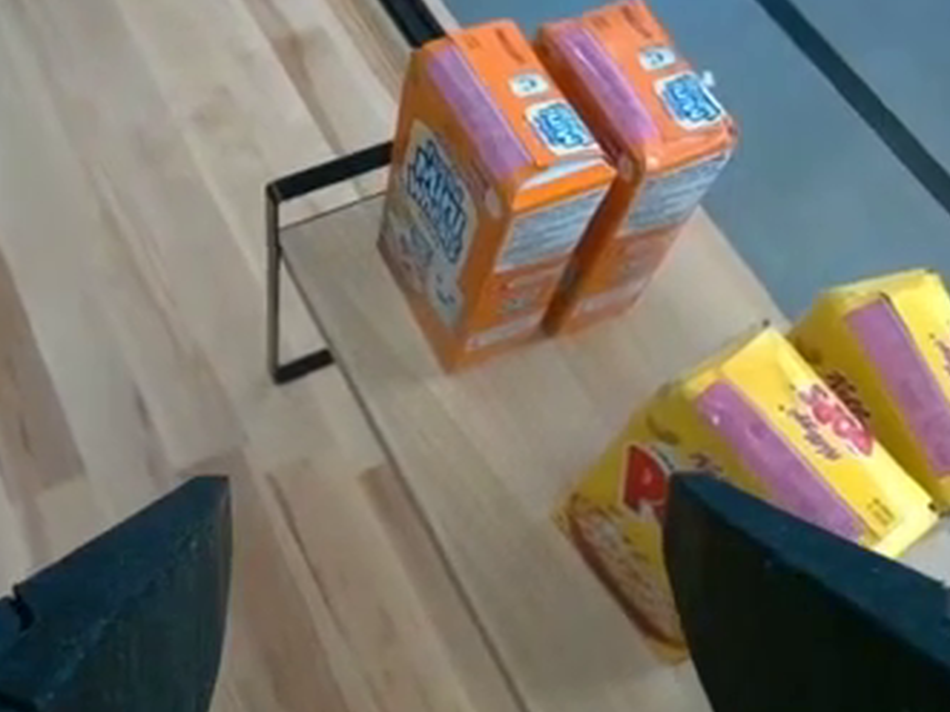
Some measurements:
In the photo, the yellow cereal box @ column 885, row 337 is found to the right of the gripper.
Ignoring sideways offset, the orange cardboard box @ column 503, row 173 is ahead of the fingertips along the gripper's axis by 0.200 m.
The side-to-side move that centers the gripper on the orange cardboard box @ column 503, row 173 is 0.031 m to the right.
Moving straight along its axis, the tool tip reaches the level of the yellow cereal box @ column 885, row 337 after 0.165 m.
